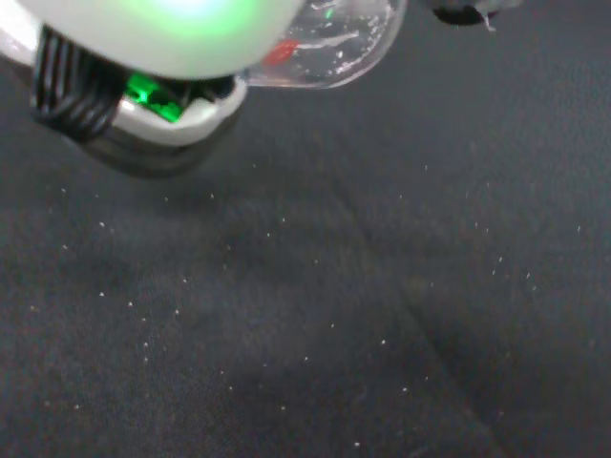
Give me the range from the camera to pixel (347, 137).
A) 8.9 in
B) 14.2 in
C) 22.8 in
A) 8.9 in
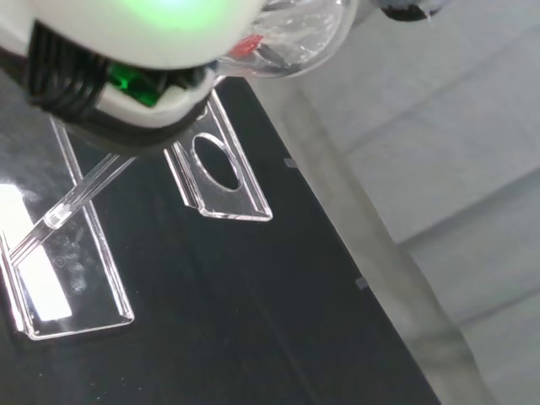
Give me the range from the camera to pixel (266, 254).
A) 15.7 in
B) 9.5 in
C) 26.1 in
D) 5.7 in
C) 26.1 in
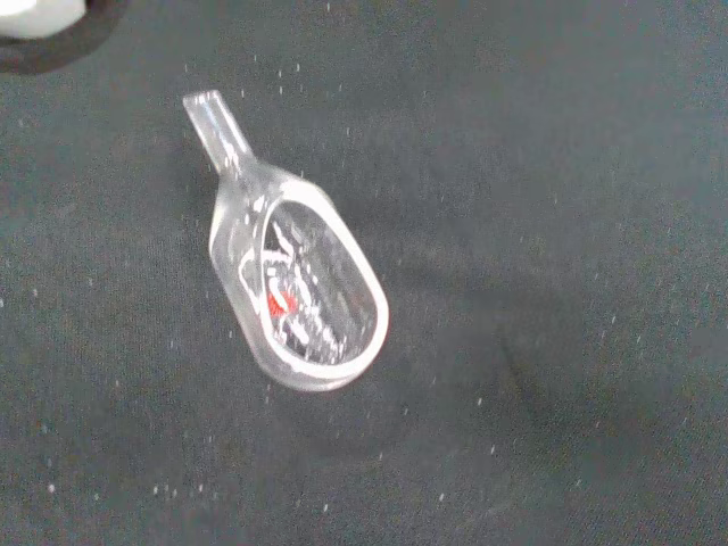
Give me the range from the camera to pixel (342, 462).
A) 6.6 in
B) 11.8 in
A) 6.6 in
